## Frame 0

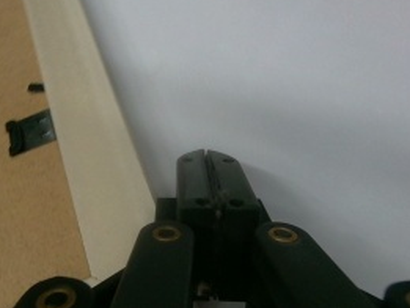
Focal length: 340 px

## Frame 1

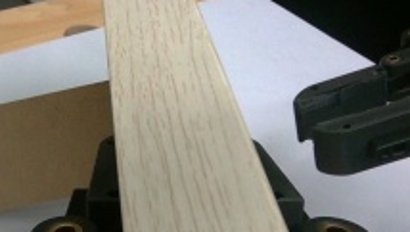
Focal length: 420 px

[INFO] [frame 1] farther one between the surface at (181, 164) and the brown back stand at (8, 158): The brown back stand at (8, 158).
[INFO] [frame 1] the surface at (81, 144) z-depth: 21.7 cm.
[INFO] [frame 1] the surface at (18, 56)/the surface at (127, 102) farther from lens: The surface at (18, 56).
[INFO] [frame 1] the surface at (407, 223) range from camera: 33.9 cm.
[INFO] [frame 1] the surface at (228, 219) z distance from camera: 6.8 cm.
